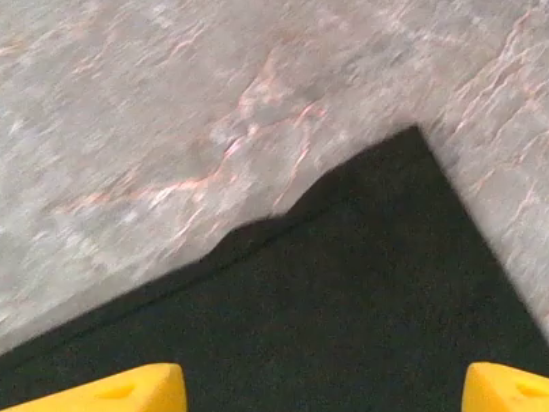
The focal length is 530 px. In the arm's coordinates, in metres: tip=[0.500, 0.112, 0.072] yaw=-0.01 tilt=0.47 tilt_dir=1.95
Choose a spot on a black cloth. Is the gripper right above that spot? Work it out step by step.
Black cloth: at (324, 335)
Where the gripper would land: (358, 315)
Gap right in the image ~ -0.009 m
Gap up in the image ~ -0.006 m
Image right, in the arm's axes = (cos(yaw), sin(yaw)) = (cos(-0.01), sin(-0.01)) = (1.000, -0.010)
Image up, in the arm's axes = (-sin(yaw), cos(yaw)) = (0.010, 1.000)
Move = gap right * image right + gap up * image up = -0.009 * (1.000, -0.010) + (-0.006) * (0.010, 1.000) = (-0.009, -0.006) m
Target = tip + move = (0.500, 0.112) + (-0.009, -0.006) = (0.491, 0.106) m
Distance to move = sqrt((-0.009)**2 + (-0.006)**2) = 0.011 m
Lined up (within 0.02 m)? 0.011 < 0.02, so yes
